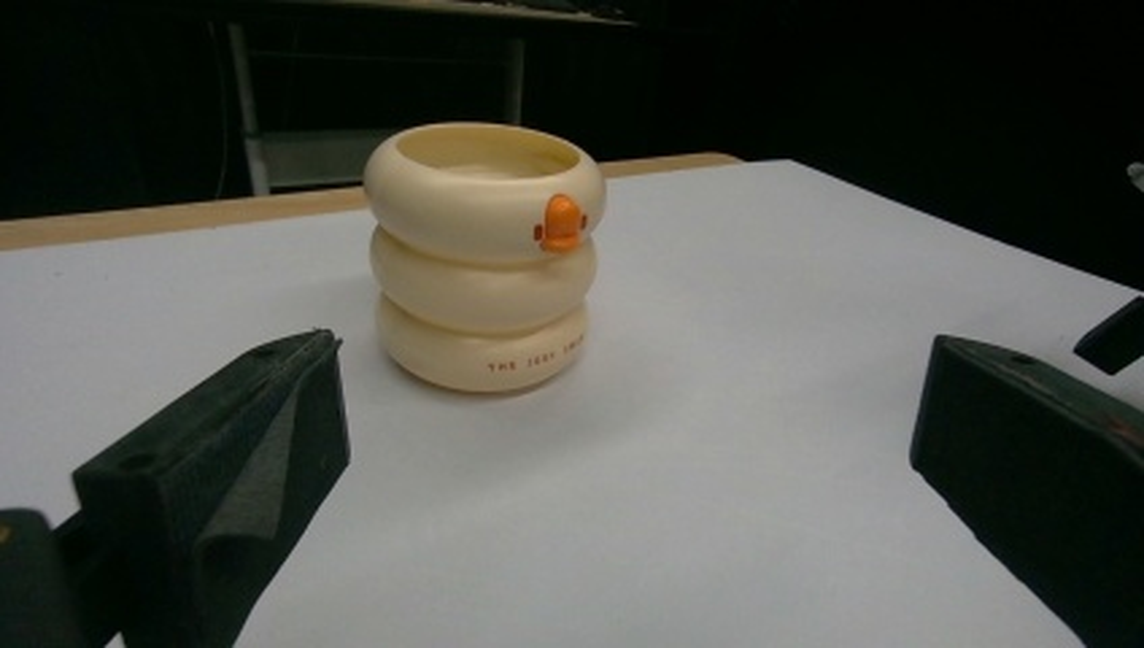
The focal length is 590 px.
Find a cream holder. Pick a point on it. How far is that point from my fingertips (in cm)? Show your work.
Where the fingertips would meet: pixel (625, 358), depth: about 11.2 cm
Cream holder: pixel (481, 190), depth: about 21.6 cm
Forward = object depth - fingertip depth = 21.6 - 11.2 = 10.4 cm
Right of the fingertips: about -4.3 cm
Down from the fingertips: about -5.6 cm
Distance = sqrt(forward^2 + right^2 + down^2) = sqrt(10.4^2 + (-4.3)^2 + (-5.6)^2) = 12.6 cm
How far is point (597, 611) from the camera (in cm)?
18.1
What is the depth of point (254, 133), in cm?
147.7
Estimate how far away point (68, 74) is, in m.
1.249
